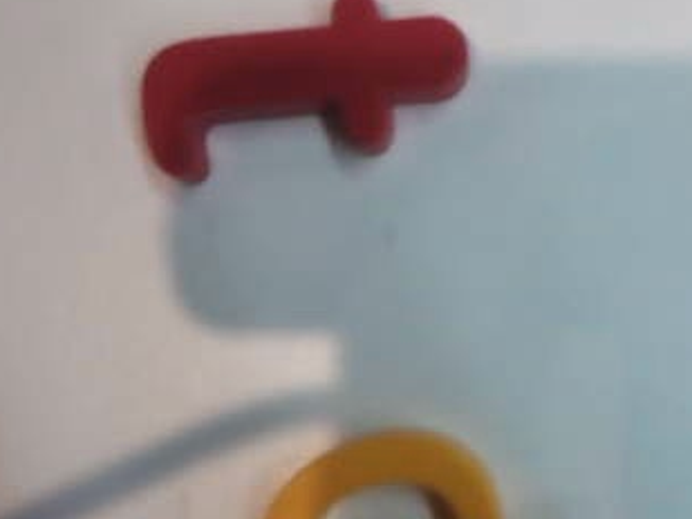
The point at (236, 350) has a depth from the camera of 10.3 cm.
Straight-line distance, the point at (554, 224) to the point at (610, 74): 1.6 cm.
Relative to the camera, the point at (634, 41) sits at a depth of 9.9 cm.
From the point at (231, 65) to the point at (236, 350) it is 2.7 cm.
From the viewpoint of this photo, the point at (363, 441) is 9.8 cm away.
From the viewpoint of this photo, the point at (231, 65) is 10.1 cm away.
Along the camera's viewing axis, the point at (453, 83) is 9.9 cm out.
The point at (634, 41) and the point at (453, 83) sit about 1.8 cm from each other.
